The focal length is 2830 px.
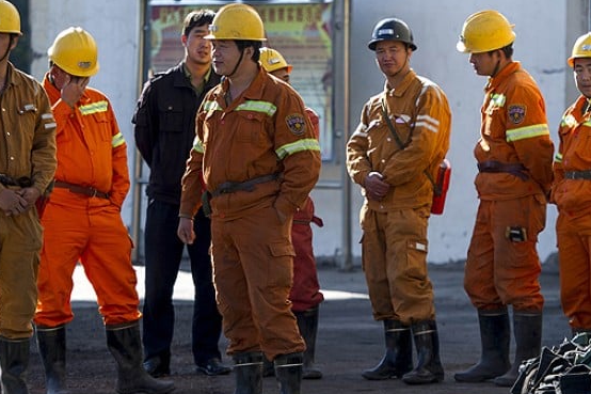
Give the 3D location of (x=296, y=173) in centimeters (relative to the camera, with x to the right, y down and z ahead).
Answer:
(0, -12, 1404)

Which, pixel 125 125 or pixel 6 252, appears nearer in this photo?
pixel 6 252

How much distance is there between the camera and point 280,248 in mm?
14086

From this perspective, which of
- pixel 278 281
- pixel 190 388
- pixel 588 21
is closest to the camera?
pixel 278 281

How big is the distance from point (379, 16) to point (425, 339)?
11.5 m

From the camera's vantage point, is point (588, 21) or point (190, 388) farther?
point (588, 21)

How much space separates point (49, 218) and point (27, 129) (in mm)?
1004

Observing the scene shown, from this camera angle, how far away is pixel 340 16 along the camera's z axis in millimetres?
27416

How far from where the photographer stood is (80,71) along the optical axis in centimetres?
1587

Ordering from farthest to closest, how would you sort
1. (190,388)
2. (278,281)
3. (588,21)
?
(588,21) > (190,388) > (278,281)

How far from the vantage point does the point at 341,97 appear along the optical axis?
27449mm

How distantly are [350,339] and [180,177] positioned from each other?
317cm

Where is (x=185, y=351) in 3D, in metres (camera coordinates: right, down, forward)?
(-0.76, 1.07, 19.60)

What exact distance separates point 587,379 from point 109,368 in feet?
17.8

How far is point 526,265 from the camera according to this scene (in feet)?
55.0

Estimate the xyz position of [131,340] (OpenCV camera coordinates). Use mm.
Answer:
(-922, 805, 15962)

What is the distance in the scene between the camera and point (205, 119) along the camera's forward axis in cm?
1460

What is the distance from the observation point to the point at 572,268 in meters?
16.6

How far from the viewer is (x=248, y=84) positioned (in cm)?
1430

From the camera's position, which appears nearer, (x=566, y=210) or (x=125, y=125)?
(x=566, y=210)

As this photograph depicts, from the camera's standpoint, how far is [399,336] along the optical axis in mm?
16983

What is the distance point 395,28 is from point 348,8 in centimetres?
1050

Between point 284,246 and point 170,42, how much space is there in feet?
47.2
